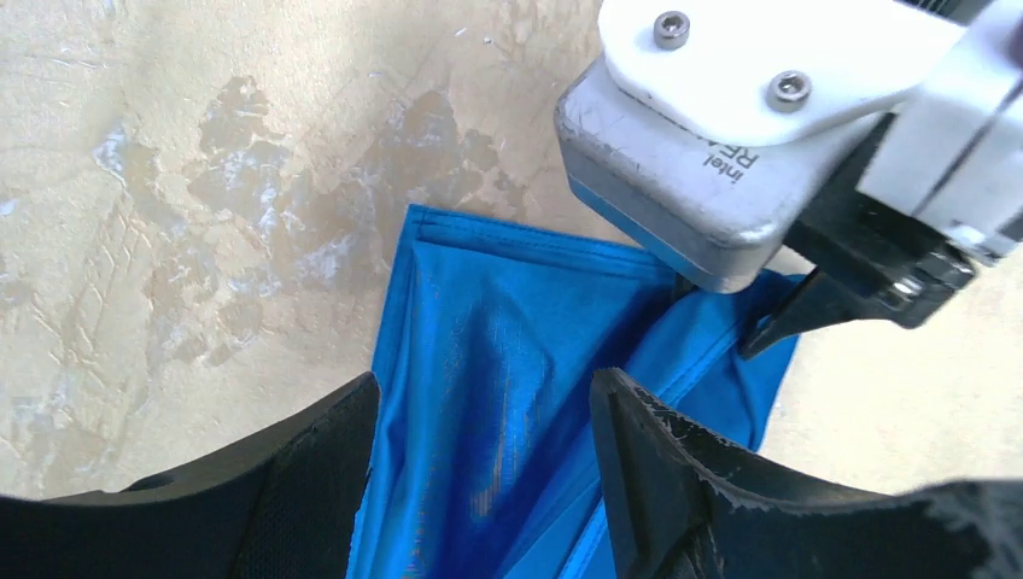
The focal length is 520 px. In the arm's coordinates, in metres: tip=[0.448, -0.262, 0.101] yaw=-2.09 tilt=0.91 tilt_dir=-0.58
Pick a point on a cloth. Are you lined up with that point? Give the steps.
Cloth: at (524, 306)
Where the gripper would land, going straight down: (486, 365)
Offset right in the image ~ 0.016 m
Offset up in the image ~ 0.025 m
Image right, in the arm's axes = (cos(yaw), sin(yaw)) = (cos(-2.09), sin(-2.09)) = (-0.496, -0.868)
Image up, in the arm's axes = (-sin(yaw), cos(yaw)) = (0.868, -0.496)
Move = offset right * image right + offset up * image up = 0.016 * (-0.496, -0.868) + 0.025 * (0.868, -0.496) = (0.014, -0.026) m
New position = tip + move = (0.448, -0.262) + (0.014, -0.026) = (0.462, -0.288) m
Length of the move = sqrt(0.014**2 + (-0.026)**2) = 0.030 m
Lined up (within 0.02 m)? 0.030 >= 0.02, so no
